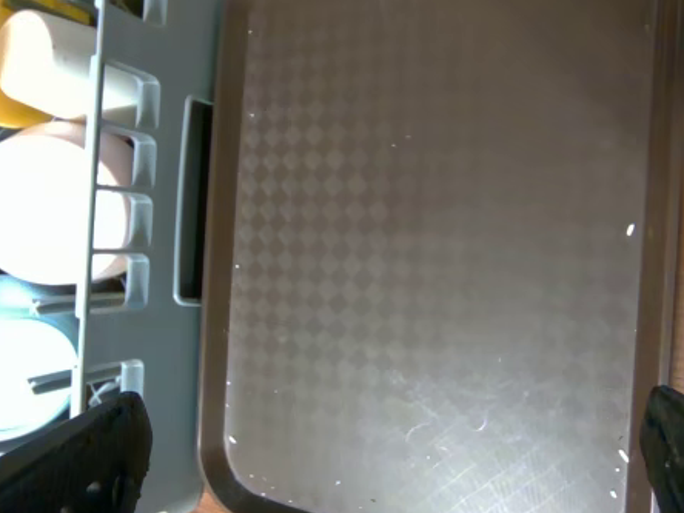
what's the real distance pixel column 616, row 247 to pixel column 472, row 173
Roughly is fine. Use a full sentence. As the crow flies, pixel column 616, row 247 to pixel column 472, row 173 is 91 millimetres.
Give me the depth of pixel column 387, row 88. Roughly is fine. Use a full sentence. From the lens, pixel column 387, row 88 is about 322 millimetres away.
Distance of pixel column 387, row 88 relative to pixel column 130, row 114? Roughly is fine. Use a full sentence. The distance of pixel column 130, row 114 from pixel column 387, row 88 is about 170 millimetres.
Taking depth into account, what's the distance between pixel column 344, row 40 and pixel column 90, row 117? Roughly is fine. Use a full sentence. The vector from pixel column 344, row 40 to pixel column 90, row 117 has a length of 166 millimetres.
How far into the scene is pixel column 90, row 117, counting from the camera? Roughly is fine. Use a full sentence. From where the picture was taken, pixel column 90, row 117 is about 307 millimetres away.
